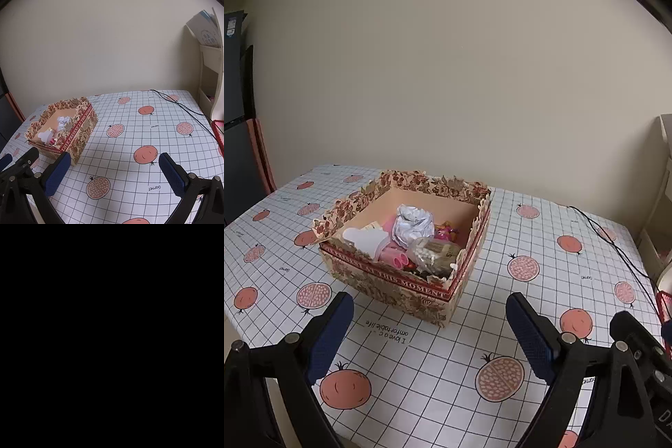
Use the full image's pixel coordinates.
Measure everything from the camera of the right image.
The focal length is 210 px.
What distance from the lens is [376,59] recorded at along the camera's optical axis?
561 millimetres

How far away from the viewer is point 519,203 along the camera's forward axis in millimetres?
577

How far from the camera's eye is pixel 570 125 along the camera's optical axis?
49.0 cm

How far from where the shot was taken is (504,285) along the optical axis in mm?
346

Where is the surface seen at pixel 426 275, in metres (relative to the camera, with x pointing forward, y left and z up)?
(0.278, 0.028, -0.069)

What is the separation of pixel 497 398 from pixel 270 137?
1.71m

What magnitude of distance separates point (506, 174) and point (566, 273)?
38.1 centimetres

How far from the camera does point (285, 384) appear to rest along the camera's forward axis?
0.04 meters

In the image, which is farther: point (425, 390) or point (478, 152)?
point (478, 152)

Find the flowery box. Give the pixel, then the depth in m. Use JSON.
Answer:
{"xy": [395, 289], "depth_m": 0.257}

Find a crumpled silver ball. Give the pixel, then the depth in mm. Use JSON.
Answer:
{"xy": [414, 224], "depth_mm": 394}

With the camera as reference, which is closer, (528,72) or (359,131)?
(528,72)

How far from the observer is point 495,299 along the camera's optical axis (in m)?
0.32

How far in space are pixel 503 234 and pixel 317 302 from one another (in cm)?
39.4

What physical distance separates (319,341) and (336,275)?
11.79 inches

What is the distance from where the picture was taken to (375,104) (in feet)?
2.19

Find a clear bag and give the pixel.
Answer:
[435,255]

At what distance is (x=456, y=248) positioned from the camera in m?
0.32

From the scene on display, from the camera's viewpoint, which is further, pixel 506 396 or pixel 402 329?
pixel 402 329

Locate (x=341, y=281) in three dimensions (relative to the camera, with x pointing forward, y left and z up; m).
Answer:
(0.327, 0.185, -0.100)
